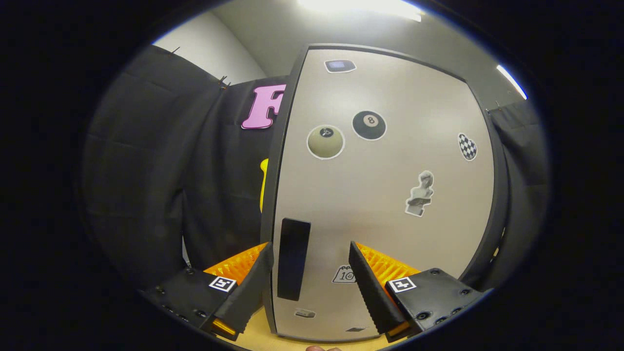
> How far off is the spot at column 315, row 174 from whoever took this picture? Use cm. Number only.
18.3
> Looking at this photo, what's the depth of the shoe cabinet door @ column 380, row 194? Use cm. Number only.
17.2
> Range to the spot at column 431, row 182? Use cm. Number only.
16.2
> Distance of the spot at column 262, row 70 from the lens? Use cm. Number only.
112.3
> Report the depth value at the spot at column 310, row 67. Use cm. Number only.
19.7
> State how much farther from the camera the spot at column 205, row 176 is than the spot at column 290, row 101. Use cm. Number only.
48.9
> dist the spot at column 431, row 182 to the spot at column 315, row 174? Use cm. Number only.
14.7
